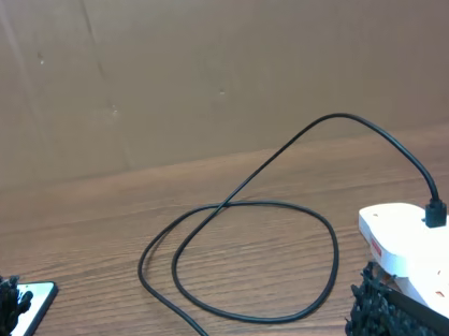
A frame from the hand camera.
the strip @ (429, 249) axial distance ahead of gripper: 15 cm
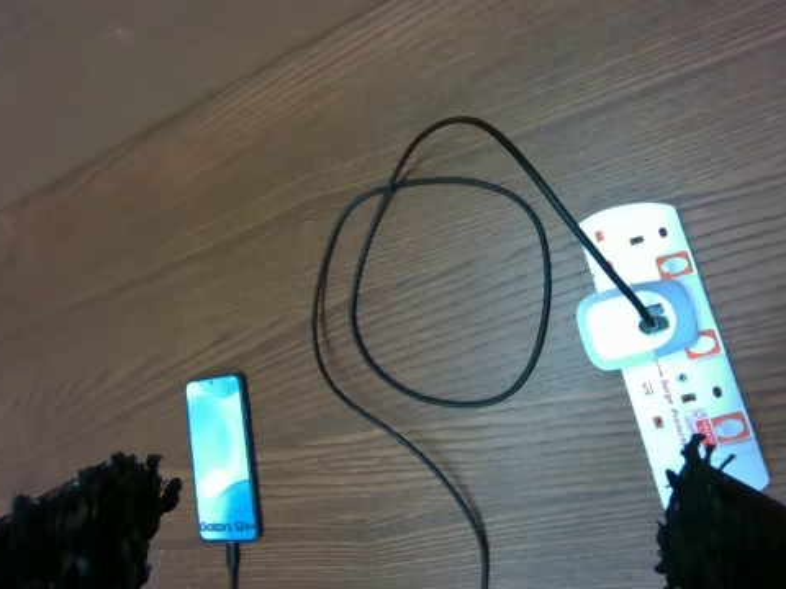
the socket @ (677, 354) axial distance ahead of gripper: 23 cm
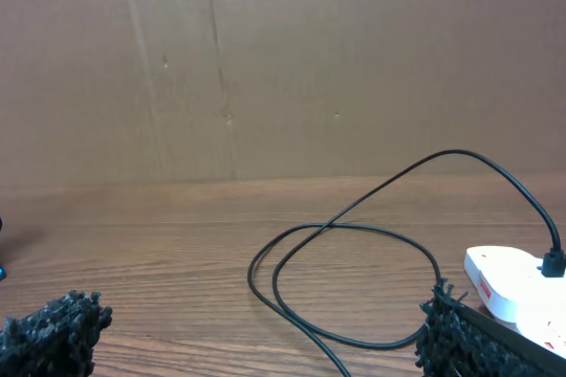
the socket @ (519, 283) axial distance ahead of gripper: 15 cm
